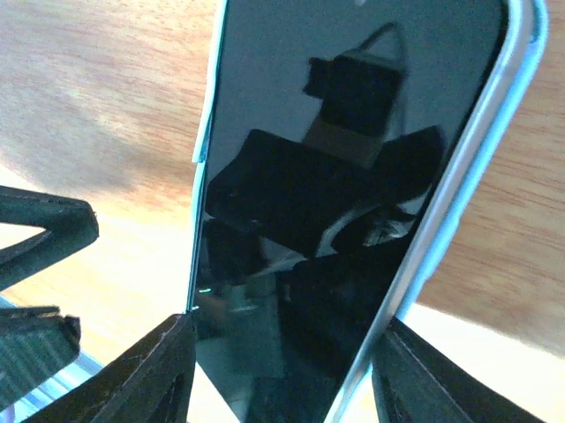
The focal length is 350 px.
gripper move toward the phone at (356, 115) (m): 0.018 right; 0.056 up; 0.014 forward
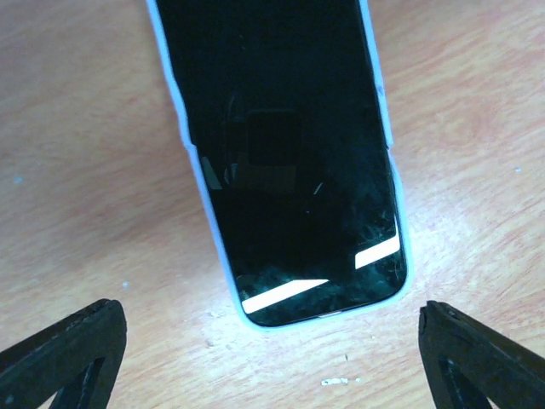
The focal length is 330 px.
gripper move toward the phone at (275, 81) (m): 0.000 right; 0.058 up; 0.061 forward
